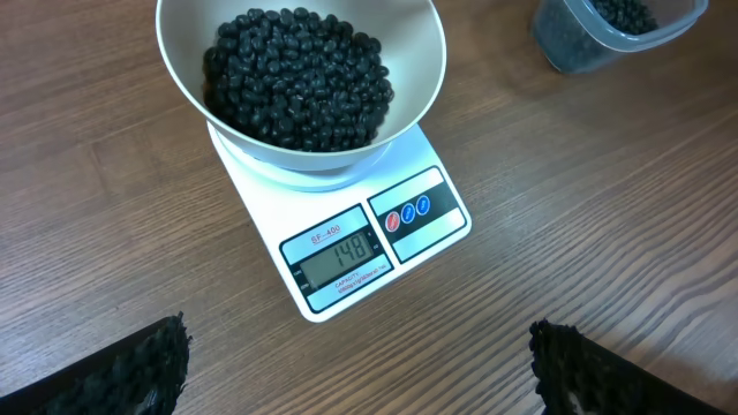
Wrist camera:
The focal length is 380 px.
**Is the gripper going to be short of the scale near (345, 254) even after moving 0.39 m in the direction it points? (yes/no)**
No.

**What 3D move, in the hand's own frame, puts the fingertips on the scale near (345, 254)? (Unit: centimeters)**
Left by 1.8 cm / down by 7.6 cm / forward by 15.6 cm.

